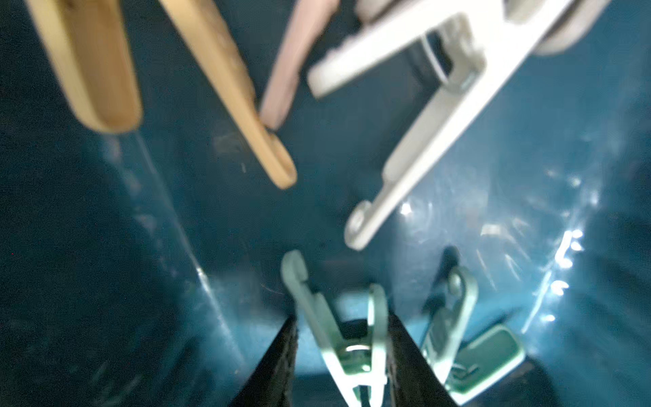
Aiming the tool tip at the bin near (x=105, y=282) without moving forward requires 5.9 centimetres left and 4.4 centimetres up.
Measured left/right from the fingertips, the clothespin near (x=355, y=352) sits 0.7 centimetres right.
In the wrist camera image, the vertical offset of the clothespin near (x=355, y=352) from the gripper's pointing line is 0.2 centimetres down.
